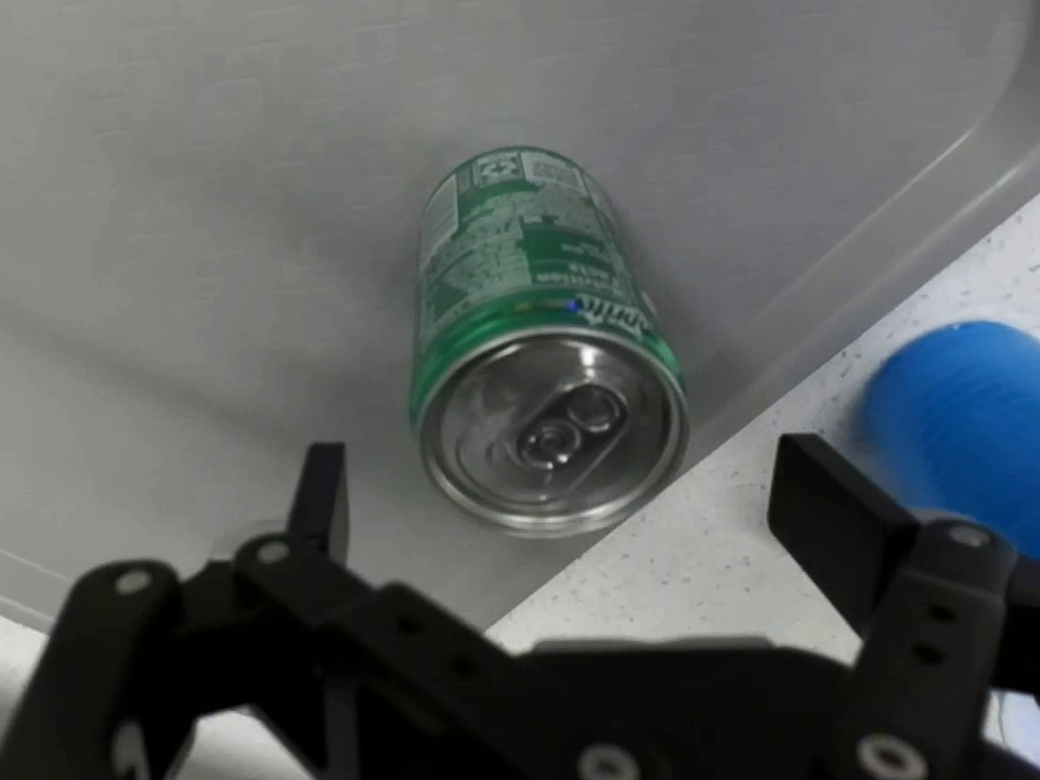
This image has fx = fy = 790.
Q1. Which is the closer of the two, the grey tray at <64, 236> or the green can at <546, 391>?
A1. green can

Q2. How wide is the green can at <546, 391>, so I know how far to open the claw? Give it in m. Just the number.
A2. 0.05

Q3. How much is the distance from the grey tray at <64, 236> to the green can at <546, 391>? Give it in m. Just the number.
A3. 0.17

